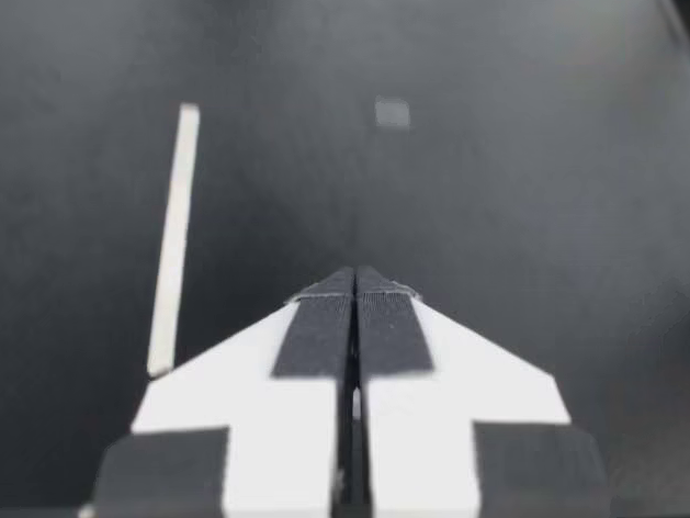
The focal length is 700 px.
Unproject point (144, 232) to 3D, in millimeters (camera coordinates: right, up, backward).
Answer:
(-87, 12, -306)

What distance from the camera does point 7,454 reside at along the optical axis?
25.0cm

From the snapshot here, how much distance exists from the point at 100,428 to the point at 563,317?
199mm

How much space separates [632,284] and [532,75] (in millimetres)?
139

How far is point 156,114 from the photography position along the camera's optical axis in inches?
13.39

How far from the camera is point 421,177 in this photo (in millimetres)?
345

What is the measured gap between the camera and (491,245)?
1.081 feet

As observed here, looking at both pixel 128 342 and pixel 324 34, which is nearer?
pixel 128 342

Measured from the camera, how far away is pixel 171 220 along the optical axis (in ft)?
1.02

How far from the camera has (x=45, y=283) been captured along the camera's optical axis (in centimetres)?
28.7

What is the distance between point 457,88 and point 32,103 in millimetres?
215

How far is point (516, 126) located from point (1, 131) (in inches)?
9.97

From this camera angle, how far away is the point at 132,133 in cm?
33.2

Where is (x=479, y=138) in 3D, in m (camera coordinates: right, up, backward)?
(0.071, 0.063, -0.364)

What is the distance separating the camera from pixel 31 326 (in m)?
0.28

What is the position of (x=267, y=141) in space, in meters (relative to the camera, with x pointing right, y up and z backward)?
(-0.038, 0.057, -0.342)

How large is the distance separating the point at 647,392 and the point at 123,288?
0.23 meters

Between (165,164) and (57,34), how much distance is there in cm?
10.0

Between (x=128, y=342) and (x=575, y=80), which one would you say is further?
(x=575, y=80)

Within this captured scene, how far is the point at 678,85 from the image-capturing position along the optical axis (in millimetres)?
411
